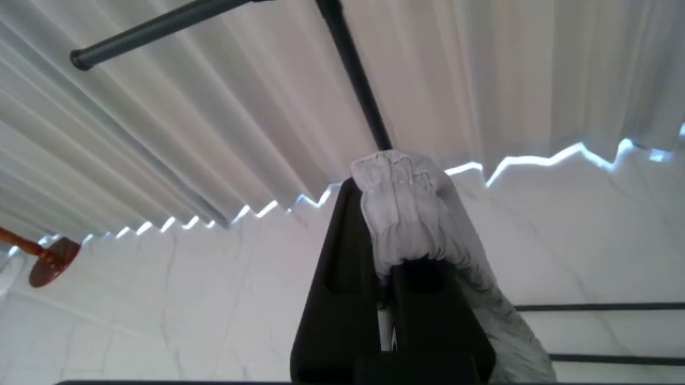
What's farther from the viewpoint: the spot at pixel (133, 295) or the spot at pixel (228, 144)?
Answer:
The spot at pixel (133, 295).
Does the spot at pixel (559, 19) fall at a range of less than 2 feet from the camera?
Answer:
No.
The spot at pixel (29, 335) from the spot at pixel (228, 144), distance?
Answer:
Roughly 5.7 feet.
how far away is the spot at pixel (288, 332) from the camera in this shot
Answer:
Roughly 4.5 feet.
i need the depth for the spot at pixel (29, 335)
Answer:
Roughly 6.5 feet.
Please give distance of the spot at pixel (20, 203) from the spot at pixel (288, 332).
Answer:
Roughly 6.1 feet.
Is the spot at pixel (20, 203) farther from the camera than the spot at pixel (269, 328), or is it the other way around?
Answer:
The spot at pixel (20, 203).
